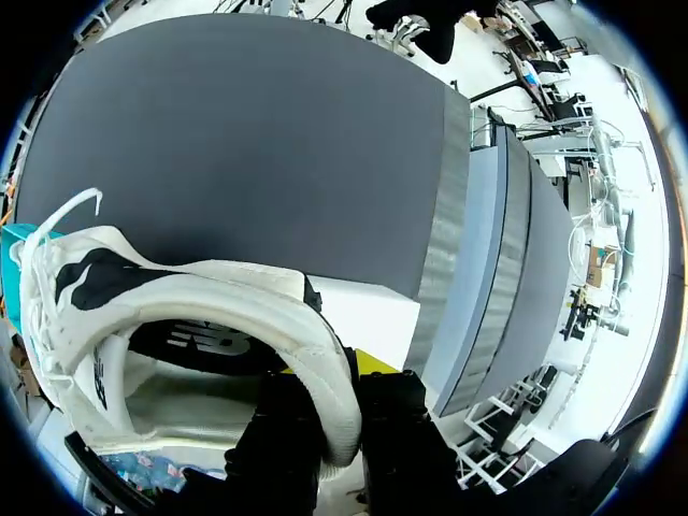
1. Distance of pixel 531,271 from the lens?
Approximately 80.9 centimetres
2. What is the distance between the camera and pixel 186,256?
Approximately 36.8 centimetres
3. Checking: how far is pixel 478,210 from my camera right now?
Approximately 78.8 centimetres
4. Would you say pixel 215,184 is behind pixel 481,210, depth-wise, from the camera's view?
No
